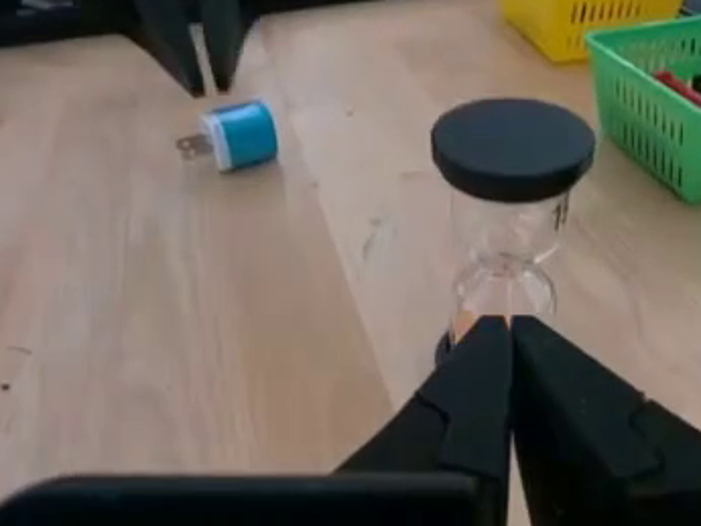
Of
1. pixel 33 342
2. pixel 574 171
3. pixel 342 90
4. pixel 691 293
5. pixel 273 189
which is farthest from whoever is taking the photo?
pixel 342 90

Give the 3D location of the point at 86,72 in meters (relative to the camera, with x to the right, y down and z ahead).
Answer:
(-0.194, -0.143, 0.517)

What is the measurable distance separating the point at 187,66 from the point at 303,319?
11.2 cm

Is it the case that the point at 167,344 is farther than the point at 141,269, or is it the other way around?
the point at 141,269

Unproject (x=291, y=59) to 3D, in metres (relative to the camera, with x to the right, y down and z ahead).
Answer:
(-0.043, -0.154, 0.507)

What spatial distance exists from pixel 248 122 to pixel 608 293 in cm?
20.9

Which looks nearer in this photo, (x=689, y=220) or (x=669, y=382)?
(x=669, y=382)

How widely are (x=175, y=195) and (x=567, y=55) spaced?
0.928 feet

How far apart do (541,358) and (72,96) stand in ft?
1.544

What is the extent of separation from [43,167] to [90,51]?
0.194m

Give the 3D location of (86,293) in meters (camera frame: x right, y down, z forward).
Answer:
(-0.113, 0.013, 0.305)

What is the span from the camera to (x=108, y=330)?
285mm

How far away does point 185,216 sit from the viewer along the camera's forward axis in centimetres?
34.6

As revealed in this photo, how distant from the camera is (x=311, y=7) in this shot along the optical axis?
23.76 inches

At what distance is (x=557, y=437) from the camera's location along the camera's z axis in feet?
0.244

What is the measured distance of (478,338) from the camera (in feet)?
0.312

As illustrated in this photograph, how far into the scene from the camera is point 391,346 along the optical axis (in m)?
0.258

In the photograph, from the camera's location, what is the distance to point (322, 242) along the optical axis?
1.039 feet

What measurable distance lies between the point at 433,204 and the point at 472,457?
0.276m

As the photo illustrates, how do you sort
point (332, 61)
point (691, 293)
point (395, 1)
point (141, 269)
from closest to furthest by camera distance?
1. point (691, 293)
2. point (141, 269)
3. point (332, 61)
4. point (395, 1)

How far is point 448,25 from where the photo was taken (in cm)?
53.9

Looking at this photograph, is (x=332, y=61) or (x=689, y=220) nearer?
(x=689, y=220)

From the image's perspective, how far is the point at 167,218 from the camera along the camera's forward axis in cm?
34.6
